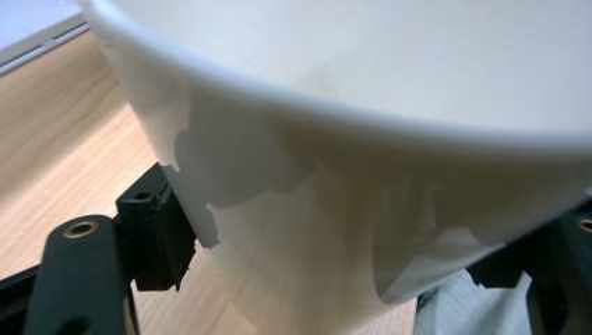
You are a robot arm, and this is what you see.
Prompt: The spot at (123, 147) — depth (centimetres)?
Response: 19 cm

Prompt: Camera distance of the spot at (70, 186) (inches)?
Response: 7 in

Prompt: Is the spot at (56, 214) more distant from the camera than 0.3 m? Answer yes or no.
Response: no

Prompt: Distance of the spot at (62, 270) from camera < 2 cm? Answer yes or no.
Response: no

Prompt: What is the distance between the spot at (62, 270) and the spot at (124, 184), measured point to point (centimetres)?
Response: 13 cm

